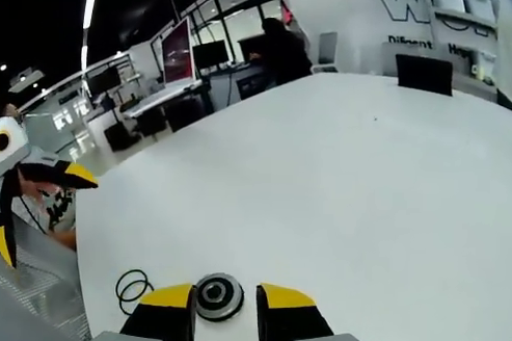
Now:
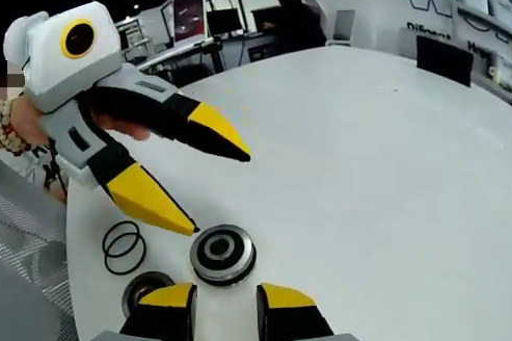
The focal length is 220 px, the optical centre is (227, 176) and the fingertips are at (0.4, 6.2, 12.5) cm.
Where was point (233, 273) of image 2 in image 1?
[226, 310]
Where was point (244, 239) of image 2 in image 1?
[234, 285]
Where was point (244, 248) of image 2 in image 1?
[234, 292]
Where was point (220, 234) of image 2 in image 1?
[214, 281]
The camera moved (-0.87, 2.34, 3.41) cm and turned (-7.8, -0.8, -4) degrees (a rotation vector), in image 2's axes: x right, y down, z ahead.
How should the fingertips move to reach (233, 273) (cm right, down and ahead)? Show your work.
Match in image 1: (226, 310)
Lens distortion: too large to triangulate
Depth ≈ 12.1 cm
Right of the camera ≈ 0.3 cm
Down from the camera ≈ 5.7 cm
Offset = (right, down, depth) − fingertips = (0.3, 5.7, 12.1) − (0.4, 6.2, 12.5) = (-0.1, -0.5, -0.4) cm
If I closed now, would that point be between the fingertips? yes
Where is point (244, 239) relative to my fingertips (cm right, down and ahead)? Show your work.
Match in image 1: (234, 285)
Lens distortion: small
Corrected for the turn = (234, 285) rotated by (7.8, 0.8, 4) degrees = (230, 250)
Shift in x = 230 − 244 = -14 px
Pixels from centre = 230 − 227 = 3 px
Depth = (focal length × move right − pixels from centre × move ahead) / shift = (220 × (-0.87) − 3 × 3.41) / (-14) = (-191.4 − 10.23) / (-14) = -201.63 / (-14) = 14.4 cm
Right of the camera ≈ 1.1 cm
Down from the camera ≈ 4.3 cm
Offset = (right, down, depth) − fingertips = (1.1, 4.3, 14.4) − (0.4, 6.2, 12.5) = (0.7, -1.9, 1.9) cm
If I closed now, would that point be between the fingertips? no
